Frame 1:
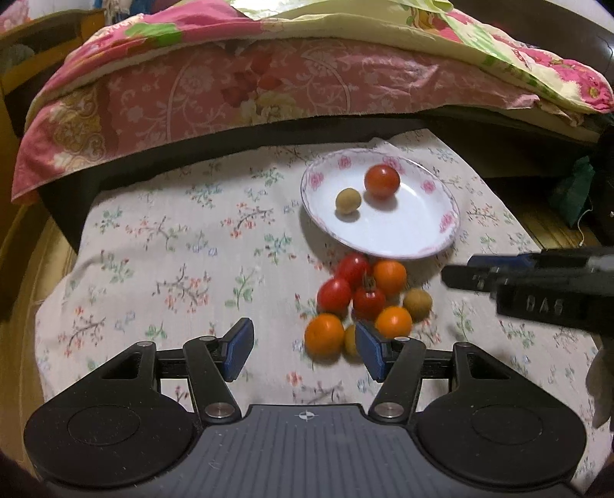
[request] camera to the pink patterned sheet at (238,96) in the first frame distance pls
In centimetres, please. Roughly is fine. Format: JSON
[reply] {"result_cm": 31}
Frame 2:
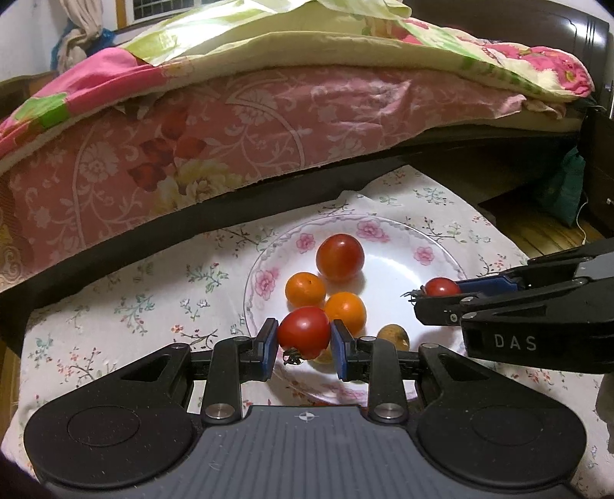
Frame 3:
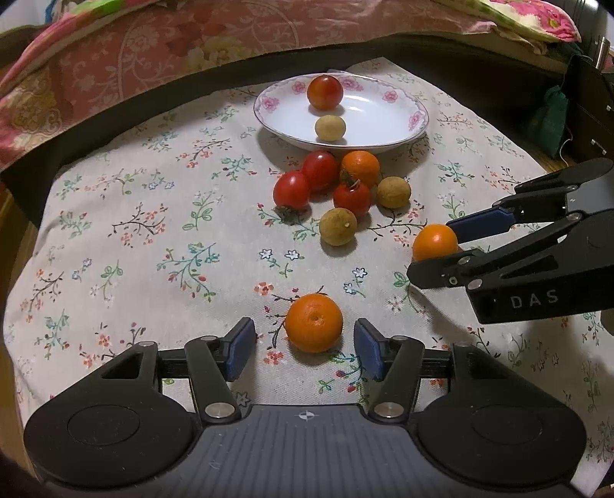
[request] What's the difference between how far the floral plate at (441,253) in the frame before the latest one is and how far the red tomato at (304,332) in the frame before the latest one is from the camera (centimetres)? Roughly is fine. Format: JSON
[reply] {"result_cm": 10}
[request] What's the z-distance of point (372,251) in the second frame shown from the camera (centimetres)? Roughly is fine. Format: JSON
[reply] {"result_cm": 27}
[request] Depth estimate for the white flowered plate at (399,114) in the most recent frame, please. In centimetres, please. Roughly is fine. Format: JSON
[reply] {"result_cm": 29}
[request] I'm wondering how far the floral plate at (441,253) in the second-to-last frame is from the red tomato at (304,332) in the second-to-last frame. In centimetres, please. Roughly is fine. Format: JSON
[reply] {"result_cm": 17}
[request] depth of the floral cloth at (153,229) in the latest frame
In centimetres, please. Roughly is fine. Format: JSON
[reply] {"result_cm": 21}
